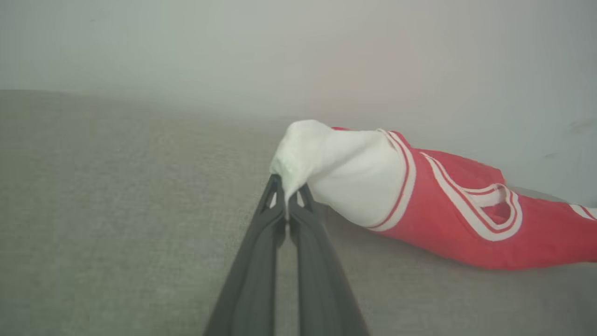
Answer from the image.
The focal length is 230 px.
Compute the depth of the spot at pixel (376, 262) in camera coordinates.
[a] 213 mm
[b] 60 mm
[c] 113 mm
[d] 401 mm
a
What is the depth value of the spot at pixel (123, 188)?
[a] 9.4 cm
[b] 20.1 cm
b
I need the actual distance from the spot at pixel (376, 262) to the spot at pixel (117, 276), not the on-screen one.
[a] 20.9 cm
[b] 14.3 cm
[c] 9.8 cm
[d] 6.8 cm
a
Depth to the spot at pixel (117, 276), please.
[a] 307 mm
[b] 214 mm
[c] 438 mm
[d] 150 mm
d
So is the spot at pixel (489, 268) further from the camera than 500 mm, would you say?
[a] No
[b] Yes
a
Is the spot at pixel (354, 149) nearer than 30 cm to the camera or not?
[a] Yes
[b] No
a
